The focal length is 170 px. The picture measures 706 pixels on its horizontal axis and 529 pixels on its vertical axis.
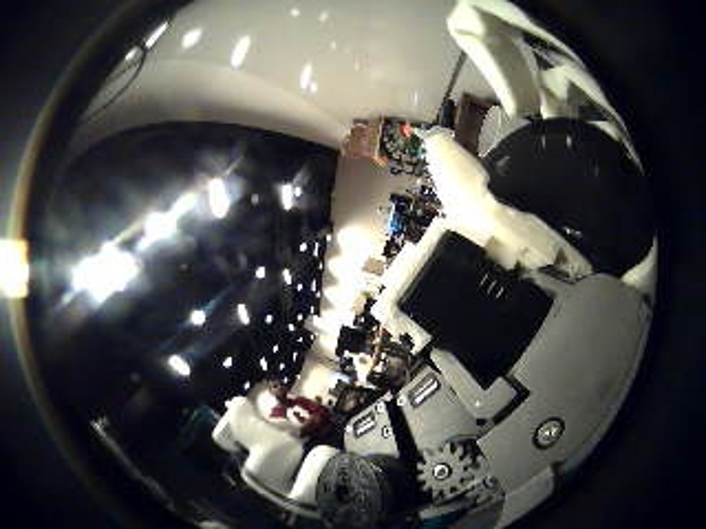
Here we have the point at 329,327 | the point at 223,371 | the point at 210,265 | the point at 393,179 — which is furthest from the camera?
the point at 329,327

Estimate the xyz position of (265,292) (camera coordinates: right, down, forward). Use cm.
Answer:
(-244.9, 92.2, 453.6)

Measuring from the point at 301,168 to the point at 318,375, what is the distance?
26.522ft

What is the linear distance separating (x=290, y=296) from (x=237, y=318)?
2.110m

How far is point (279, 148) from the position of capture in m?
3.371

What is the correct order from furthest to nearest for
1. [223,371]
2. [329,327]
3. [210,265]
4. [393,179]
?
1. [329,327]
2. [393,179]
3. [223,371]
4. [210,265]

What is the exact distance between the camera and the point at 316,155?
4.657 meters

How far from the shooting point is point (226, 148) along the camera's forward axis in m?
2.263

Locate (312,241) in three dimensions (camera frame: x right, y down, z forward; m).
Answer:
(-1.350, -0.702, 5.945)

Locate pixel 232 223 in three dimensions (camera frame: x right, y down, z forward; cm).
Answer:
(-245.0, -77.8, 301.3)

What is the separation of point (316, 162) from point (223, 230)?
3519 millimetres

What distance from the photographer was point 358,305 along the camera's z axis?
6326 mm

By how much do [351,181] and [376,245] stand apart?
2.567 meters

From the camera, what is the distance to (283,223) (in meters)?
4.439

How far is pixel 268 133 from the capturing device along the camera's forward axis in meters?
2.905

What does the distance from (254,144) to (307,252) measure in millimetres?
3853

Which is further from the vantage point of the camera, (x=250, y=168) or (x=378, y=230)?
(x=378, y=230)

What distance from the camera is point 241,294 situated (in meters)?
3.713

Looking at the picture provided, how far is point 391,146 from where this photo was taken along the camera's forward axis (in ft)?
3.326

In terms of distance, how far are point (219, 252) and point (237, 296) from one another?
1.272 metres

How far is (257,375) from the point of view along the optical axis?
15.862ft

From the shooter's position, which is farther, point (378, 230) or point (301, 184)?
point (378, 230)

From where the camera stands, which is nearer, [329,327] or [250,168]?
[250,168]
